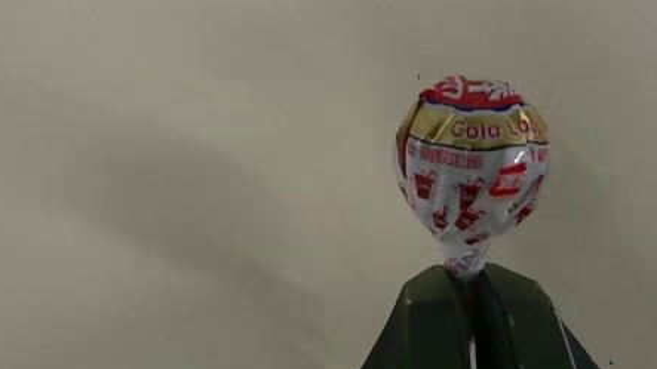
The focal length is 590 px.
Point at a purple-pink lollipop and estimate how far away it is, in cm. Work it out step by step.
Pixel: (467, 174)
Endpoints: (408, 112), (525, 217)
Span in the image = √((525 − 408)² + (217 − 112)²) = 157 px
Real span ≈ 2.4 cm
Distance from the camera = focal length × real span ÷ span in the image = 590 × 2.4 ÷ 157 = 9.0 cm
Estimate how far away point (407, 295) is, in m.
0.085
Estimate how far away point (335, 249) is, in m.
0.127
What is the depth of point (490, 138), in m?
0.086
